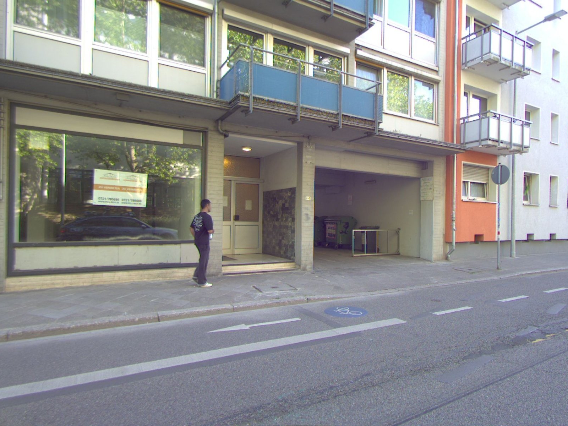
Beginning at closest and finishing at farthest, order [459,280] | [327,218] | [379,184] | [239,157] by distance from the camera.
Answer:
[459,280], [239,157], [379,184], [327,218]

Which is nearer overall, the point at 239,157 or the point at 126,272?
the point at 126,272

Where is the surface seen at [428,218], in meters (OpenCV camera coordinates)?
(5.04, 0.19, 11.95)

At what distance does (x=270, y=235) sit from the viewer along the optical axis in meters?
10.8

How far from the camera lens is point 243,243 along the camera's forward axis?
11360mm

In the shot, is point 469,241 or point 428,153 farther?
point 469,241

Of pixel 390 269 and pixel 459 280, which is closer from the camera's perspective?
pixel 459 280

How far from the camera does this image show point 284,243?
32.5 feet

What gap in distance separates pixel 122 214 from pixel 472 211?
58.6 ft

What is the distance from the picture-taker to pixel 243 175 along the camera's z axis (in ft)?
37.2

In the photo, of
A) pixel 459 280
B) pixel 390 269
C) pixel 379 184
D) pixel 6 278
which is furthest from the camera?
pixel 379 184

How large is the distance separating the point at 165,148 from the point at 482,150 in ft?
37.1

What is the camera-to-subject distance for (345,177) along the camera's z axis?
53.7 feet

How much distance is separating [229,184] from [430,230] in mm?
6968

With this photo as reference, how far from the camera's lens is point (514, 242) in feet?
46.9

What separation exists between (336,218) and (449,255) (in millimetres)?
4764

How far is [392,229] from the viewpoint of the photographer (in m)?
13.7

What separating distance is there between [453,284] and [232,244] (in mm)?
6439

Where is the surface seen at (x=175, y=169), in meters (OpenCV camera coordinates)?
(-3.35, -1.30, 11.06)

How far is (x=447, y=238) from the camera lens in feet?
39.4

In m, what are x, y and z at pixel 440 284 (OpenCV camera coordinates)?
(3.84, 1.67, 8.36)

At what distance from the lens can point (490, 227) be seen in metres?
13.2

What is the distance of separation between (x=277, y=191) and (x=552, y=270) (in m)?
8.84
